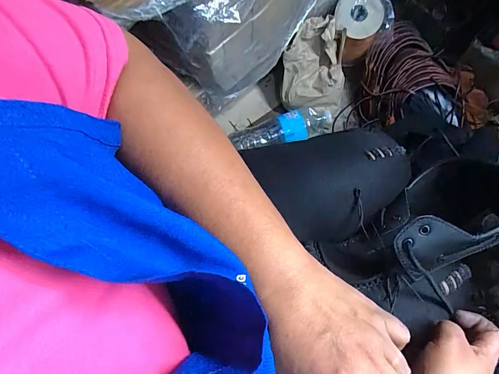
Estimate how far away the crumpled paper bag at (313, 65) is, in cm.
73.7
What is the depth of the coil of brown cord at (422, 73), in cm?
76.3
